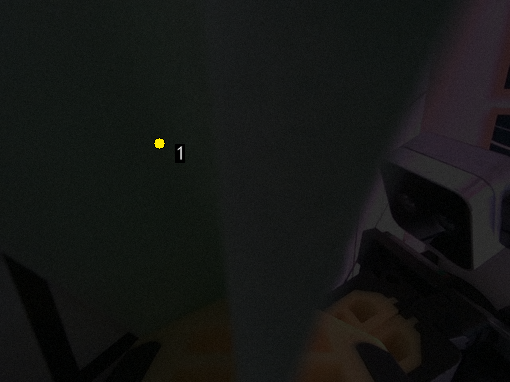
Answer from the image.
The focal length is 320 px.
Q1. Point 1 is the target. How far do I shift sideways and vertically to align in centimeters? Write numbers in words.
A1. left: two centimetres, up: five centimetres

